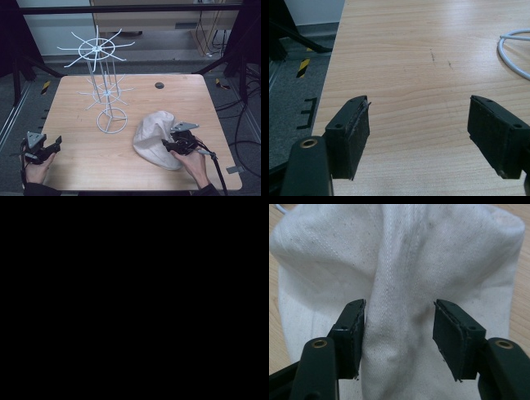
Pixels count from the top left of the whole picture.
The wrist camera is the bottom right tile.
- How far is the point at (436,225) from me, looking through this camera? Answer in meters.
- 0.087 meters.
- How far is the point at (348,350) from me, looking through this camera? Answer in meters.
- 0.070 meters.
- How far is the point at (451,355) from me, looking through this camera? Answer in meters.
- 0.082 meters.
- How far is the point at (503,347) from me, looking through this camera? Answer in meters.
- 0.068 meters.
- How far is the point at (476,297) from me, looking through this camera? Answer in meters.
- 0.162 meters.
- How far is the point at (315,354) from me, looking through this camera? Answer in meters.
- 0.058 meters.
